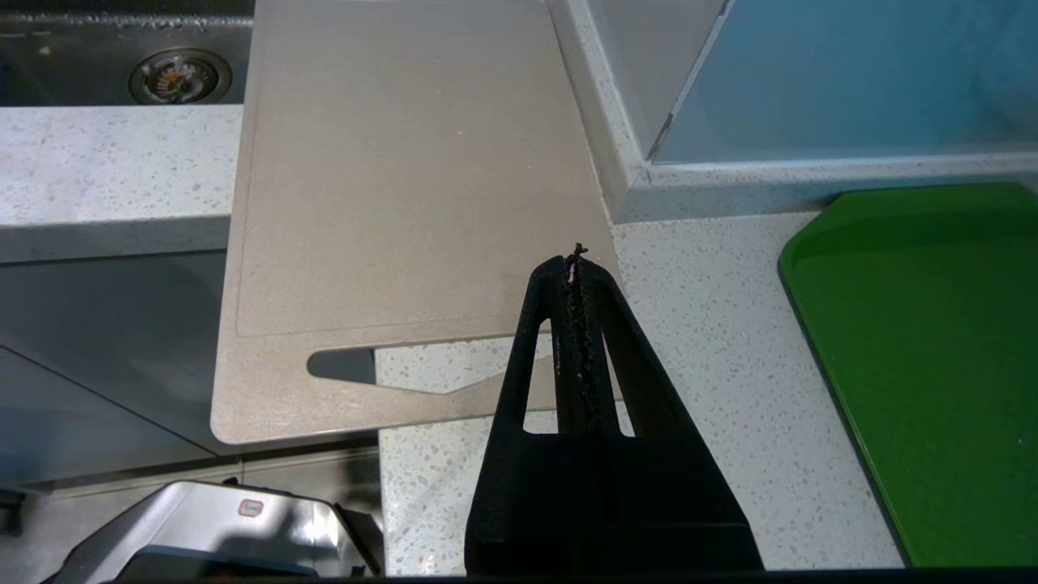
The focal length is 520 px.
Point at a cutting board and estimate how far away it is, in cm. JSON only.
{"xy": [416, 189], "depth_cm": 35.4}
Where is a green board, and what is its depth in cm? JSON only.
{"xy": [910, 266], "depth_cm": 39.9}
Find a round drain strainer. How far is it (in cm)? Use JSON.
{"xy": [182, 75], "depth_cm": 63.4}
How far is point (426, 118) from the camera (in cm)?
38.3
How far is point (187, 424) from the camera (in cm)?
73.7
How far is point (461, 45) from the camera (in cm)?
42.3
